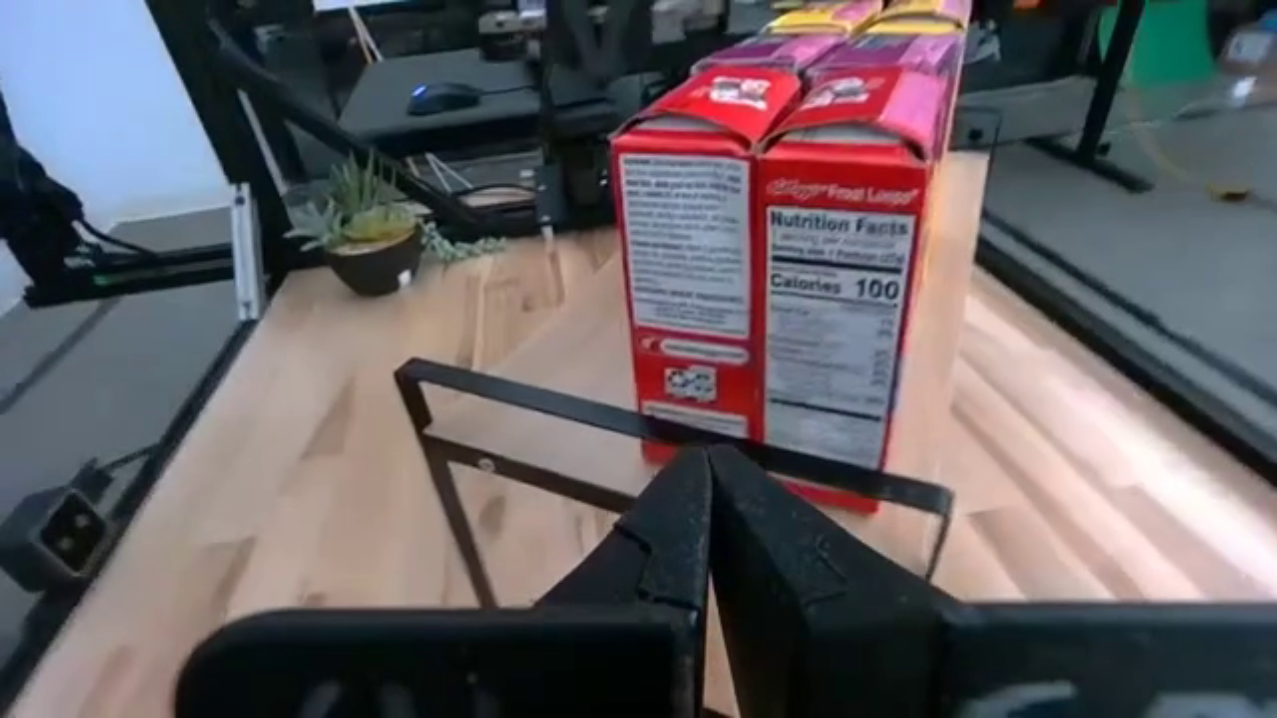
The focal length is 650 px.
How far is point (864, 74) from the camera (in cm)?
19.3
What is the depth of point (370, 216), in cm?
67.3
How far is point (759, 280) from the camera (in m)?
0.182
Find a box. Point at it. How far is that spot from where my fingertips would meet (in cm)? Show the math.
Where the fingertips would meet: pixel (712, 470), depth ≈ 10.9 cm
Box: pixel (852, 148), depth ≈ 15.4 cm
Forward = object depth − fingertip depth = 15.4 − 10.9 = 4.5 cm
Right of the fingertips ≈ 3.8 cm
Down from the fingertips ≈ -6.9 cm
Total distance = √(forward² + right² + down²) = √(4.5² + 3.8² + (-6.9)²) = 9.1 cm
